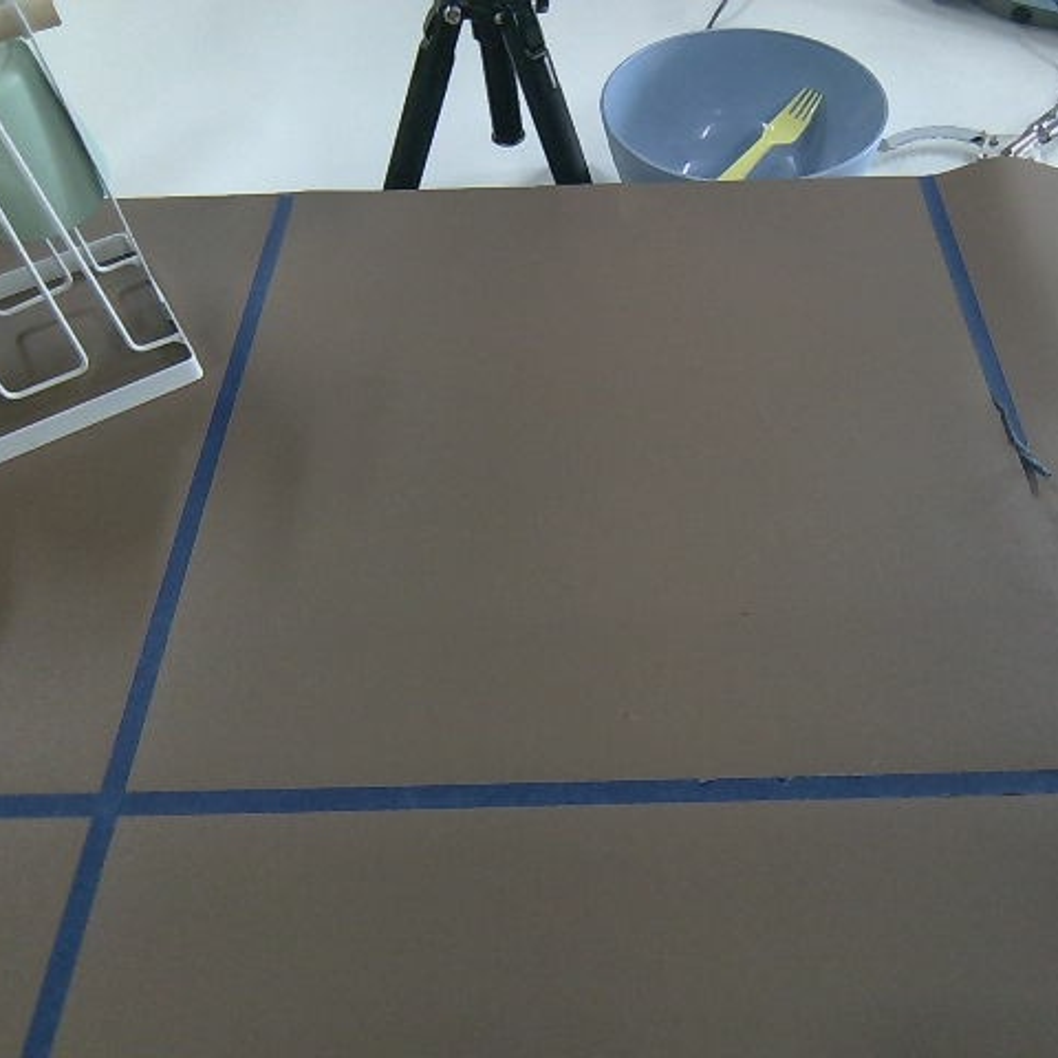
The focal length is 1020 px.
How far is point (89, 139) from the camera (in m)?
0.493
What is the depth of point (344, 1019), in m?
0.356
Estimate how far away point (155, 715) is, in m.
0.428
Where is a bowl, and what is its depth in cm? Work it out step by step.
Location: (691, 100)
Opposite edges: (602, 108), (884, 99)
Size in the image = √((884 − 602)² + (108 − 99)²) = 282 px
Physical size ≈ 19.3 cm
Distance = focal length × physical size / size in the image = 1020 × 19.3 / 282 = 69.8 cm
